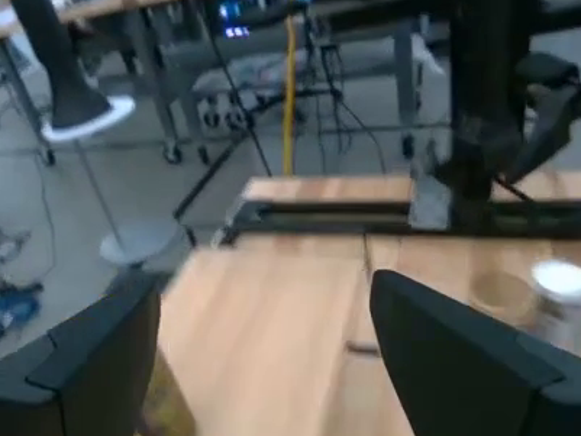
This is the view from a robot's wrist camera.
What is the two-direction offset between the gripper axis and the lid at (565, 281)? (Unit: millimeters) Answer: right 298, down 151
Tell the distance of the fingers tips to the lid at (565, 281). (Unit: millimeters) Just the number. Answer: 438
